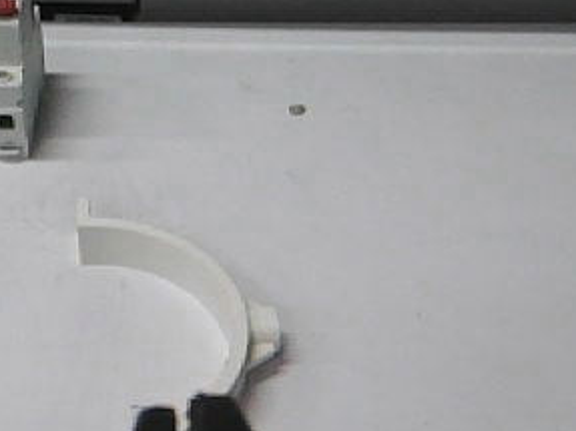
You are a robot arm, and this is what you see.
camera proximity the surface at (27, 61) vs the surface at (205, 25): surface at (27, 61)
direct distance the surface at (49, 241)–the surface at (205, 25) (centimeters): 20.3
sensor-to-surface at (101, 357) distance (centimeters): 36.4
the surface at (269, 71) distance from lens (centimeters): 53.1
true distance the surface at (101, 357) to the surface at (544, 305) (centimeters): 17.7
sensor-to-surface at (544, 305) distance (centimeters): 40.8
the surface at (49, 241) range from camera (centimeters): 41.0
